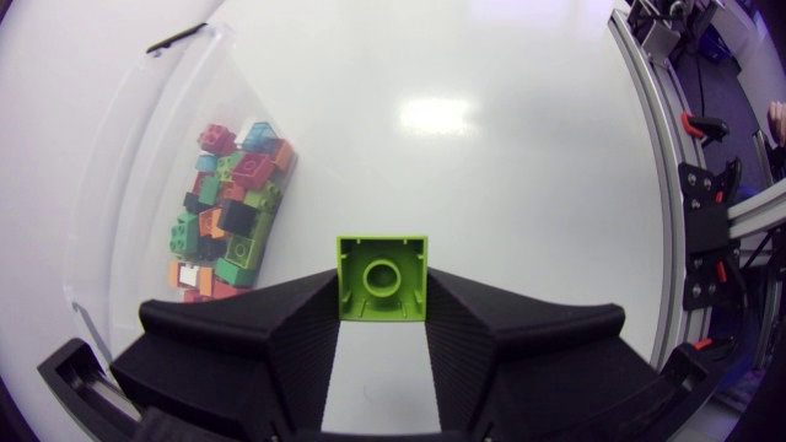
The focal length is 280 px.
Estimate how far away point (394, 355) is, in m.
0.23
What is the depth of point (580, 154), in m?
0.24
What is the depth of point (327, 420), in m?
0.22
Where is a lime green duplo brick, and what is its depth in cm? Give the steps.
Location: (381, 259)
Opposite edges: (381, 237), (381, 321)
Apparent size = 321 - 237 = 84 px
Actual size ≈ 3.4 cm
Depth = focal length · actual size / apparent size = 280 · 3.4 / 84 = 11.3 cm
